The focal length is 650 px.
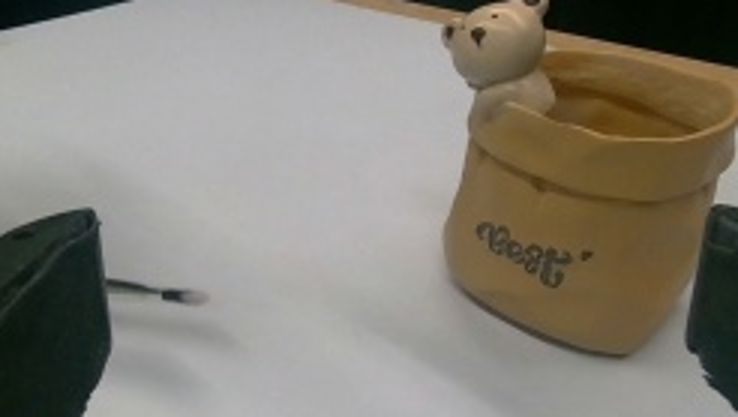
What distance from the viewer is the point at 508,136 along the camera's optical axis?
195mm

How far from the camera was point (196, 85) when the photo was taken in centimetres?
43.1

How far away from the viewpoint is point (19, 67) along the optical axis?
0.468m

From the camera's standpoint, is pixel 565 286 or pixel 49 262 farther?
pixel 565 286

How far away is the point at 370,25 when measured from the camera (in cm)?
54.2

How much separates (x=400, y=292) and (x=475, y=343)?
3.6cm

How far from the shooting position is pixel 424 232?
277 mm

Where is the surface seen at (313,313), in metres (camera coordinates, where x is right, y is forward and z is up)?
(-0.020, 0.233, -0.037)

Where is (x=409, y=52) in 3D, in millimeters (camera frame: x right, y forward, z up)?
(29, 479, 115)

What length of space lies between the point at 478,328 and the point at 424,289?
2.7cm

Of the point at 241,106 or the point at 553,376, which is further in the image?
the point at 241,106

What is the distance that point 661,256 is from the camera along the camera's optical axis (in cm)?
19.4

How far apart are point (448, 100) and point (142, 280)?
0.223 metres

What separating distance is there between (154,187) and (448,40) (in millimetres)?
173

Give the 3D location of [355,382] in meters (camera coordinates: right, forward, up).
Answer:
(-0.004, 0.205, -0.054)

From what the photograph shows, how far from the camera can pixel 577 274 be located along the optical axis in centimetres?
19.8

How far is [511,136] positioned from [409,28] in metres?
0.364

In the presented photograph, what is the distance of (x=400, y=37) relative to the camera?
513 mm

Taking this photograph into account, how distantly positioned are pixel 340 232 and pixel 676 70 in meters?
0.140

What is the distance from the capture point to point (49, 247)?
76 millimetres

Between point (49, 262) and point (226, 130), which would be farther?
point (226, 130)

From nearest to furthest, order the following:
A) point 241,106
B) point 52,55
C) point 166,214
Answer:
point 166,214, point 241,106, point 52,55

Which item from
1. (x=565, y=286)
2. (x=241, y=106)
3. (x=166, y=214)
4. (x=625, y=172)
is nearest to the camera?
(x=625, y=172)
